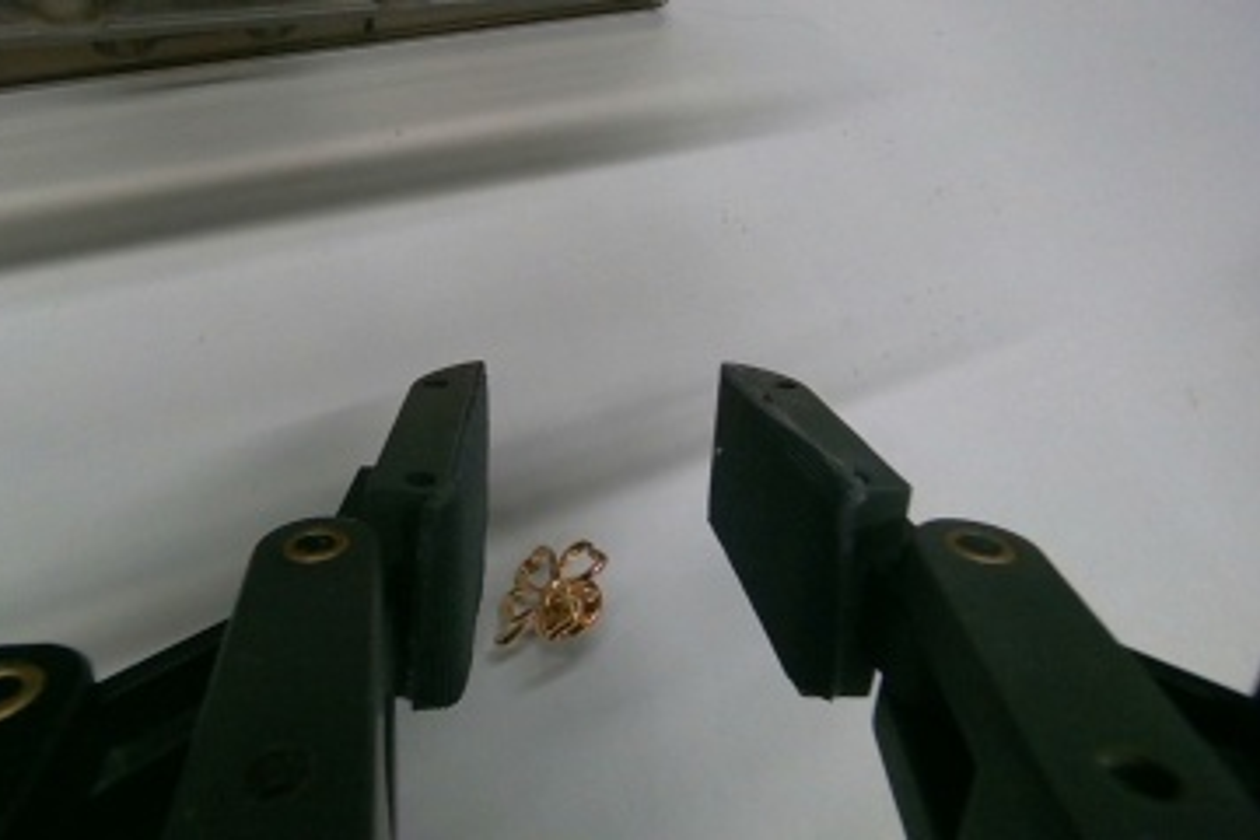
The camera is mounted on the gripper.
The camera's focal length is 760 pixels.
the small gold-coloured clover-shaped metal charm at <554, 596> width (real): 15mm
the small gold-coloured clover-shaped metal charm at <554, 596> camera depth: 122mm
